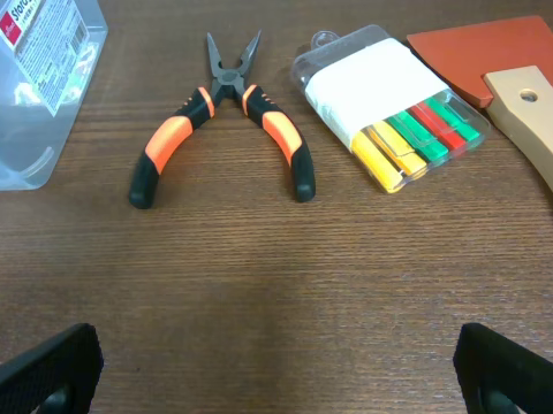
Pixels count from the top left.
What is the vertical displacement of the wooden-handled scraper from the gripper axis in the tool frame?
That's 1.1in up, gripper frame.
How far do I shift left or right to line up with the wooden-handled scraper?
Roughly 6.2in to the right for the wooden-handled scraper.
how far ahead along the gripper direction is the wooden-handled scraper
Still 6.0in.
